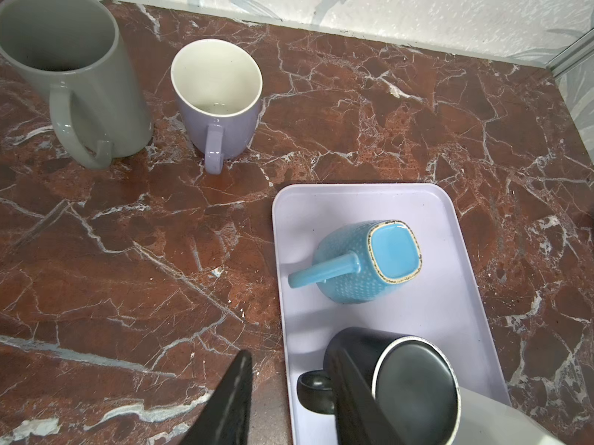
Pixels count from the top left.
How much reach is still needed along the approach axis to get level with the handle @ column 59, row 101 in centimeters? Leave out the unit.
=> 14.6
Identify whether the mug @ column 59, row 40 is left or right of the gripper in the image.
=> left
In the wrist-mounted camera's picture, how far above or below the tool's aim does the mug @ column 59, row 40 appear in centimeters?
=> up: 12.3
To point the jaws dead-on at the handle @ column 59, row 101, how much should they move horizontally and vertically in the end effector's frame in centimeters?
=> left: 17.2, then up: 7.9
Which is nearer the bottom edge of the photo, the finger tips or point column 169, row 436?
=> point column 169, row 436
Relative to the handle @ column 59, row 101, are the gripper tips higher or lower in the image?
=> lower
